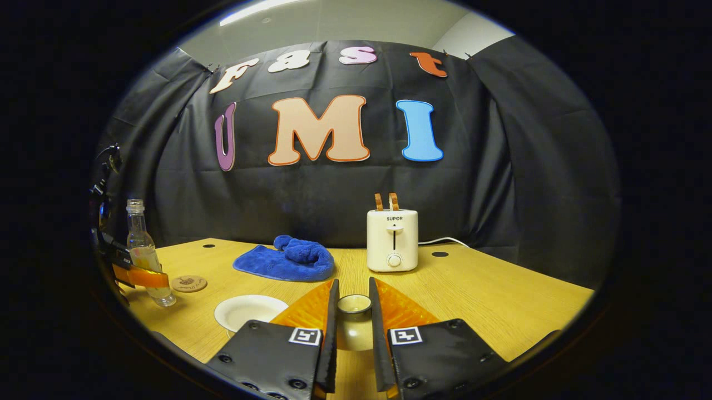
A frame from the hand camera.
The estimated depth of the spot at pixel x=480, y=294 from the camera is 0.250 meters.
The spot at pixel x=354, y=248 is at a depth of 0.732 meters.
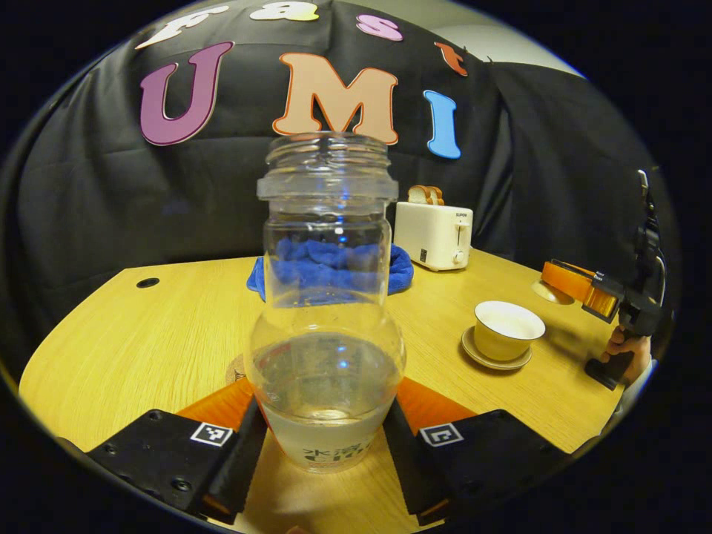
The estimated depth of the desk located at x=149, y=340 from the camera is 0.194 meters.
The spot at pixel x=462, y=147 is at a depth of 0.669 meters.
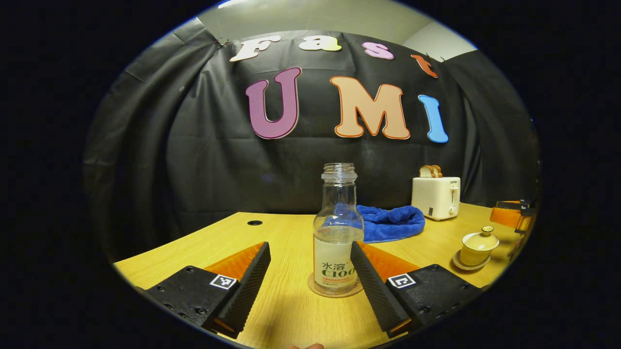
The estimated depth of the spot at pixel x=178, y=181 from the camera is 0.518 meters.
The round coaster located at x=335, y=291 is at a depth of 0.138 meters.
